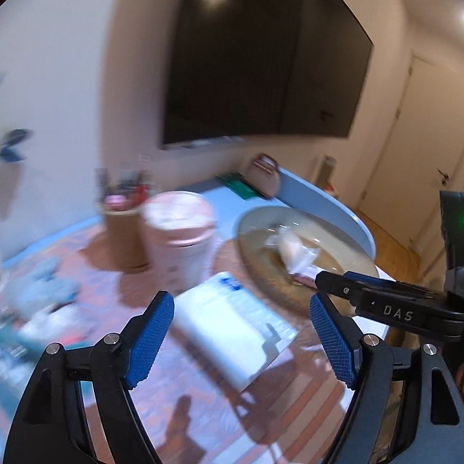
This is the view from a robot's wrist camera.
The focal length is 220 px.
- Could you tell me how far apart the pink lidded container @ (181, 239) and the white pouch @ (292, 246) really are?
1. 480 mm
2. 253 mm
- 2
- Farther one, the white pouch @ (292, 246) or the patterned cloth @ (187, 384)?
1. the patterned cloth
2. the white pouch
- 2
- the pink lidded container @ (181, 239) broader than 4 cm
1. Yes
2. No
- 1
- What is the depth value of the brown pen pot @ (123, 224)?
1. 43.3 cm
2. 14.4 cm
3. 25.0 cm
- 3
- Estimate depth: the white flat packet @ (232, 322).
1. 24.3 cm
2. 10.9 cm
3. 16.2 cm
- 1
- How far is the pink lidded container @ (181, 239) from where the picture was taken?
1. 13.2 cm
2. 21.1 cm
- 2
